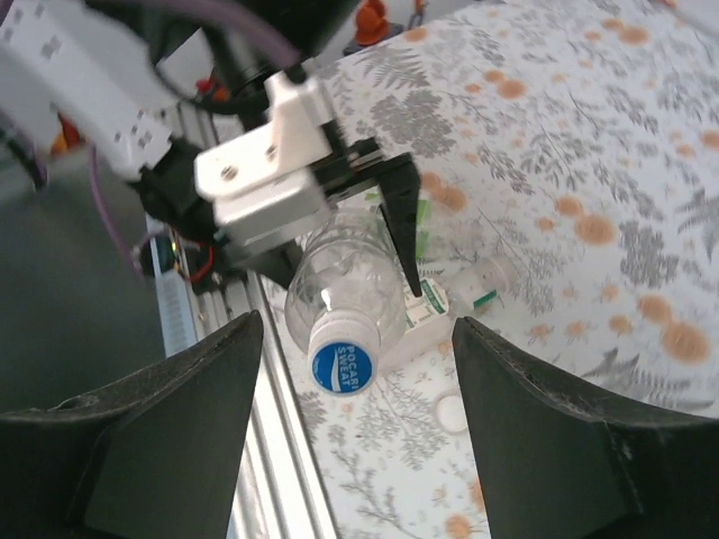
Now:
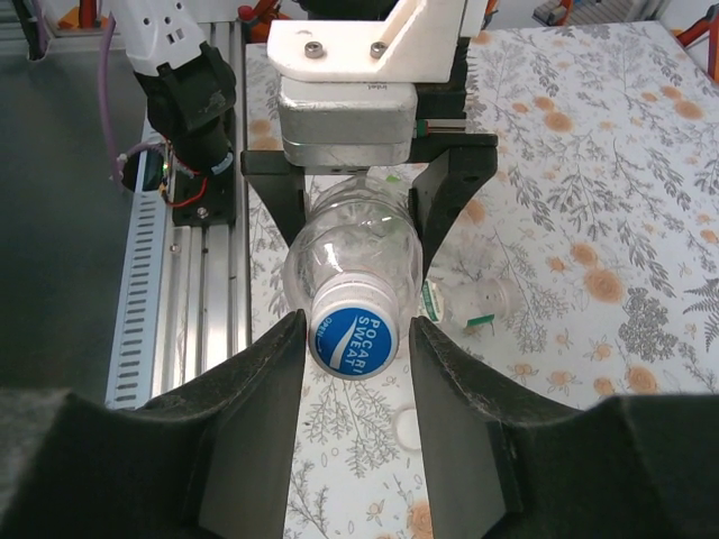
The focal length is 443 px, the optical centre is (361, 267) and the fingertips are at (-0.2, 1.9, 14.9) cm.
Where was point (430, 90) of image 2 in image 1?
[322, 164]
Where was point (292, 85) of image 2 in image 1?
[223, 204]
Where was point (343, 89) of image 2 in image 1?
[258, 192]
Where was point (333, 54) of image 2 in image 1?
[242, 168]
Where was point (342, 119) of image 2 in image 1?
[264, 215]
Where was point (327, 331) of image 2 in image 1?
[319, 366]
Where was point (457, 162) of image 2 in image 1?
[387, 186]
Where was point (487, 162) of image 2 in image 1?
[410, 176]
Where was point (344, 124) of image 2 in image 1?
[267, 217]
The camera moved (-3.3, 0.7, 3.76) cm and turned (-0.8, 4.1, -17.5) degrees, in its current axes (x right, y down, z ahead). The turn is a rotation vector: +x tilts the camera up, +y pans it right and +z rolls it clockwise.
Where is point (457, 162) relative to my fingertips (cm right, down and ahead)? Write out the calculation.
Same point in image 1: (387, 186)
Lens distortion: small
Without the rotation = (387, 186) rotated by (0.8, -4.1, 17.5) degrees = (380, 187)
Shift in x = 380 - 457 = -77 px
Pixels from centre = 380 - 361 = 19 px
Depth = (focal length × move right - pixels from centre × move ahead) / shift = (443 × (-3.3) - 19 × 3.76) / (-77) = (-1461.9 - 71.44) / (-77) = -1533.34 / (-77) = 19.9 cm
Right of the camera = (x - centre x) × depth / focal length = (457 - 361) × 19.9 / 443 = 4.3 cm
Down from the camera = (y - centre y) × depth / focal length = (162 - 267) × 19.9 / 443 = -4.7 cm
Offset = (right, down, depth) - fingertips = (4.3, -4.7, 19.9) - (-0.2, 1.9, 14.9) = (4.5, -6.6, 5.0) cm
Between the fingers? no
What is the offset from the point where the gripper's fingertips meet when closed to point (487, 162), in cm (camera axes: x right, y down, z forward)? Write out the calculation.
Same point in image 1: (410, 176)
Lens distortion: small
Without the rotation = (410, 176) rotated by (0.8, -4.1, 17.5) degrees = (405, 184)
Shift in x = 405 - 487 = -82 px
Pixels from centre = 405 - 361 = 44 px
Depth = (focal length × move right - pixels from centre × move ahead) / shift = (443 × (-3.3) - 44 × 3.76) / (-82) = (-1461.9 - 165.44) / (-82) = -1627.34 / (-82) = 19.8 cm
Right of the camera = (x - centre x) × depth / focal length = (487 - 361) × 19.8 / 443 = 5.6 cm
Down from the camera = (y - centre y) × depth / focal length = (162 - 267) × 19.8 / 443 = -4.7 cm
Offset = (right, down, depth) - fingertips = (5.6, -4.7, 19.8) - (-0.2, 1.9, 14.9) = (5.8, -6.6, 4.9) cm
Between the fingers? no
